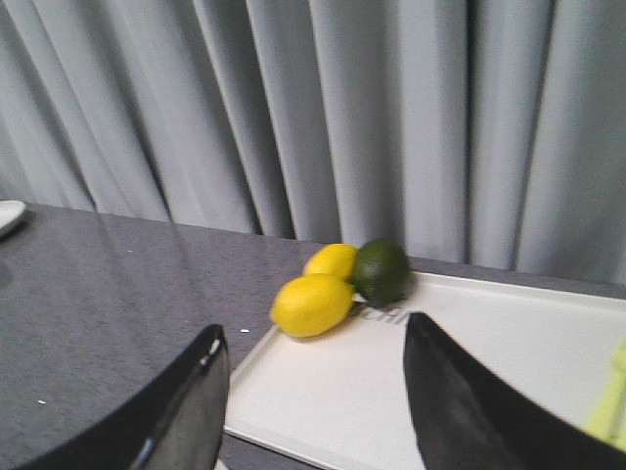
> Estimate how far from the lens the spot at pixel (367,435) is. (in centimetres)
40.8 cm
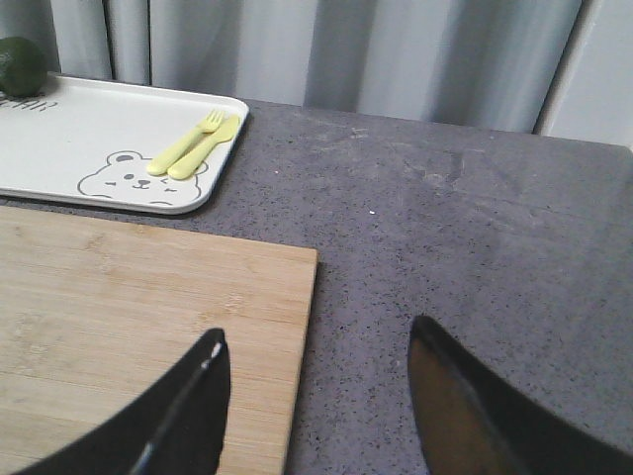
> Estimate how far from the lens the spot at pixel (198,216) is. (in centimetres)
45.0 cm
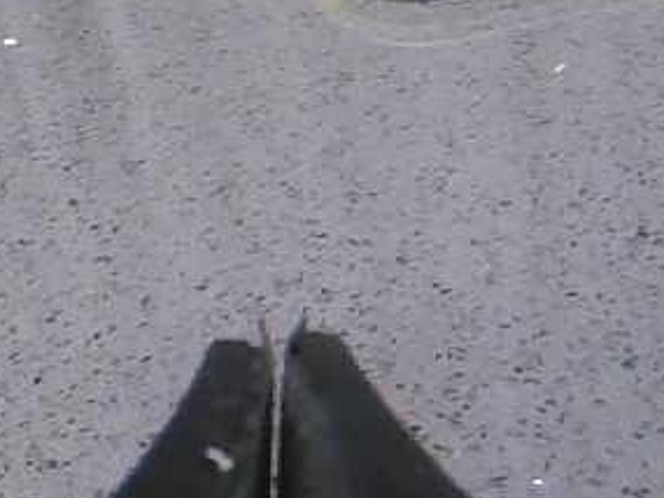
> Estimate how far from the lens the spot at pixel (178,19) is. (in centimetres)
42.1 cm
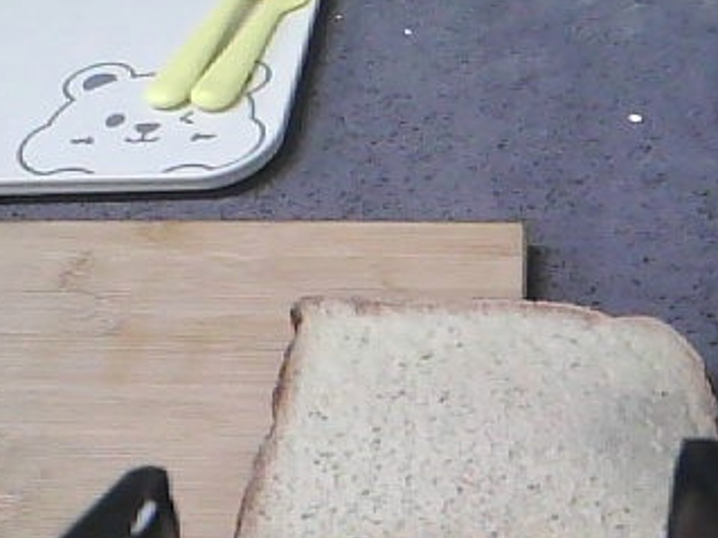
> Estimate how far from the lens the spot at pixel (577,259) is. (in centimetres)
43.0 cm
